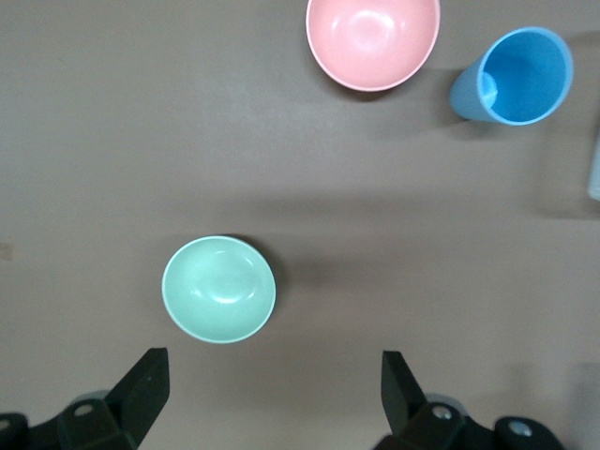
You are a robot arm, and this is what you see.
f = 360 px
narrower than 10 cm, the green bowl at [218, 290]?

No

